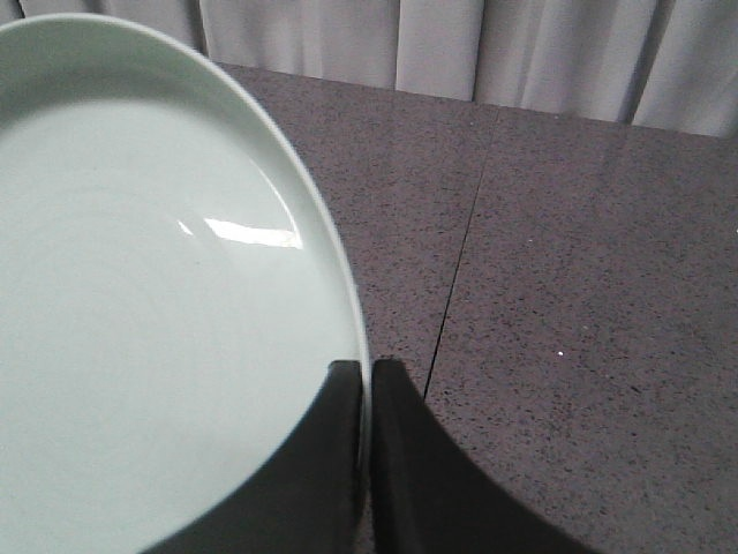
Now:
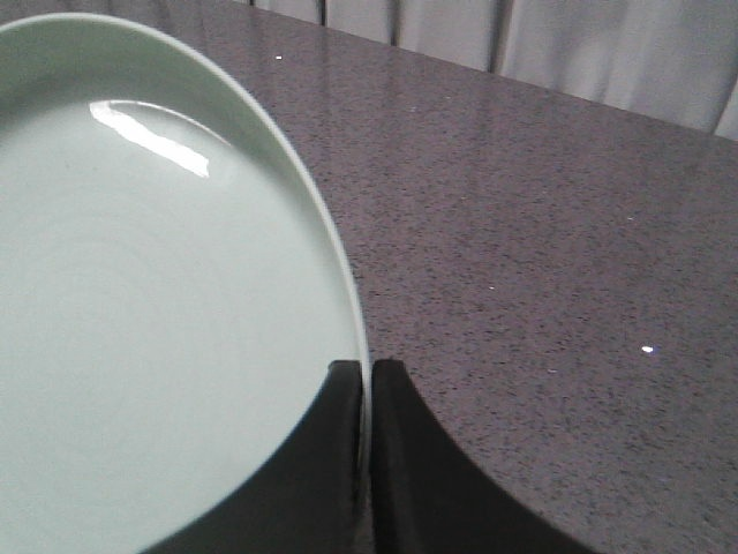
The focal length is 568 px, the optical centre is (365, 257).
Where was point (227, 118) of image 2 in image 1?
moved
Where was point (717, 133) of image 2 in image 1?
[395, 88]
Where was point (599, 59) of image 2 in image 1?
[287, 35]
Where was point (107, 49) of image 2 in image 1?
moved
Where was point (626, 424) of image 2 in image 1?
hidden
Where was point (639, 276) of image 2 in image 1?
hidden
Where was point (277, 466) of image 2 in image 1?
on the gripper
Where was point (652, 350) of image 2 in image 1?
hidden
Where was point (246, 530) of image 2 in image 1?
on the gripper
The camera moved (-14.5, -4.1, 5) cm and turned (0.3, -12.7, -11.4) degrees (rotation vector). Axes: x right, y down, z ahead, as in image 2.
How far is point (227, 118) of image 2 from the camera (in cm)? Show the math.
Match in image 1: it moved, so can't triangulate
Depth ~ 14.7 cm
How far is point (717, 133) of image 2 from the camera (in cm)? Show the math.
Match in image 1: (395, 88)
Lens distortion: small
Without the rotation = (395, 88) rotated by (-0.3, 12.7, 11.4) degrees = (559, 106)
Shift in x = 559 - 717 = -158 px
Pixels from centre = 559 - 365 = 194 px
Depth = (focal length * move right - pixels from centre * move ahead) / shift = (568 * (-14.5) - 194 * 5) / (-158) = (-8236 - 970) / (-158) = -9206 / (-158) = 58.3 cm
